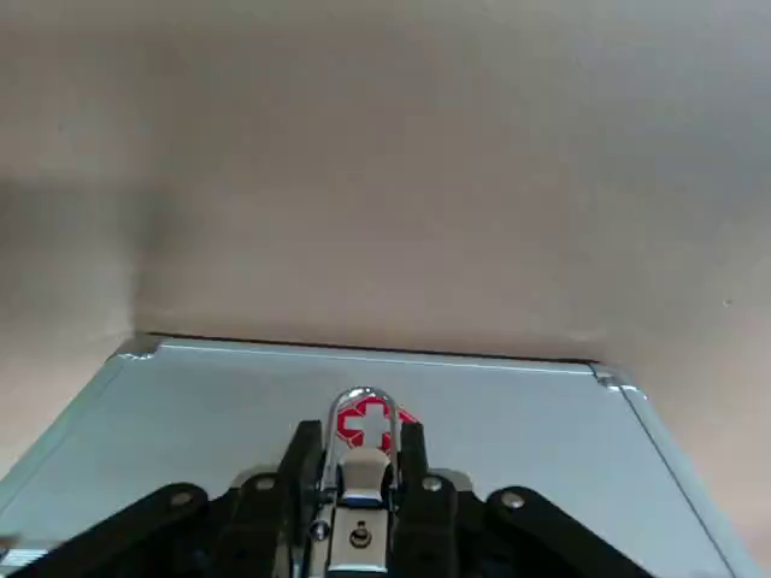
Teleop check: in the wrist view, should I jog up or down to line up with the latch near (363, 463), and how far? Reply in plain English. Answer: The gripper's vertical error to the latch near (363, 463), expressed in its own frame, is 0.3 centimetres down.
